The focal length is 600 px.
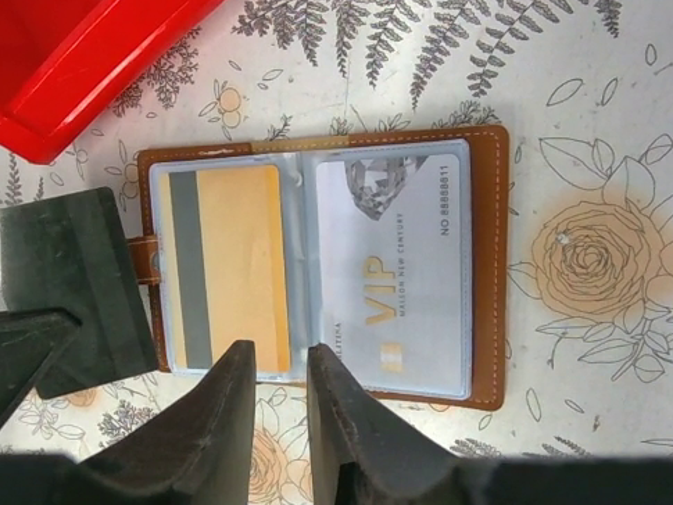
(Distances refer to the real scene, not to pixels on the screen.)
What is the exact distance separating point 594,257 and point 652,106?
51 mm

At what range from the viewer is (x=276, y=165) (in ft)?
0.78

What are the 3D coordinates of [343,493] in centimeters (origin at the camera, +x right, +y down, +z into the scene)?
(0.1, 2.8, 6.9)

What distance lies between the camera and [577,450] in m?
0.22

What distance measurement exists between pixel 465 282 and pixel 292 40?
4.55 inches

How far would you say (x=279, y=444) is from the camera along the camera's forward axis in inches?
10.48

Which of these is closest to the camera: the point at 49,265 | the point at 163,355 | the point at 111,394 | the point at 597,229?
the point at 597,229

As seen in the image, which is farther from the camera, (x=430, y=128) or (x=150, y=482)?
(x=430, y=128)

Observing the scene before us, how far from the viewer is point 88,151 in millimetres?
282

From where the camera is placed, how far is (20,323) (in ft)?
0.75

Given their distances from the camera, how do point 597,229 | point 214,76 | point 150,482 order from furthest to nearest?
point 214,76, point 597,229, point 150,482

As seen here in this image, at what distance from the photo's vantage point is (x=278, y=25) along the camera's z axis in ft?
0.79

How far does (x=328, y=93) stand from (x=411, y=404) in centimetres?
12.8

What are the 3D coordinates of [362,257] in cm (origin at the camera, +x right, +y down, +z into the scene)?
(0.9, 0.2, 22.9)

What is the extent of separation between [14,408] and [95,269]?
0.218ft

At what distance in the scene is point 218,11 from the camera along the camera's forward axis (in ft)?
0.82

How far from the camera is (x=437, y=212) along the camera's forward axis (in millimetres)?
217

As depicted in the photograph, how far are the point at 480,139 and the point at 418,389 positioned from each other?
9.4cm

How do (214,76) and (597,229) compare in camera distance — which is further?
(214,76)

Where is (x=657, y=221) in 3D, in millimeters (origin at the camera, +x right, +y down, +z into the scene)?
(104, -10, 206)

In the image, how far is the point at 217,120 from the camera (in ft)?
0.84

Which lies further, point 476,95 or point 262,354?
point 262,354

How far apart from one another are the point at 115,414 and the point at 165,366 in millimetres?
50
